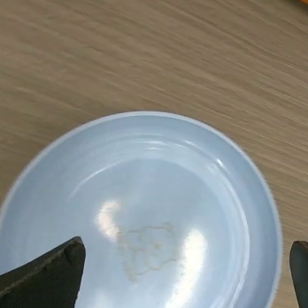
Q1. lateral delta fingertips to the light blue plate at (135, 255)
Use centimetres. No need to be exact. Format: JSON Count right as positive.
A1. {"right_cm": -4}

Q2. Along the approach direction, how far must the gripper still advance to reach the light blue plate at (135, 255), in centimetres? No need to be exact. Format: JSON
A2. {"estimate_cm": 5}

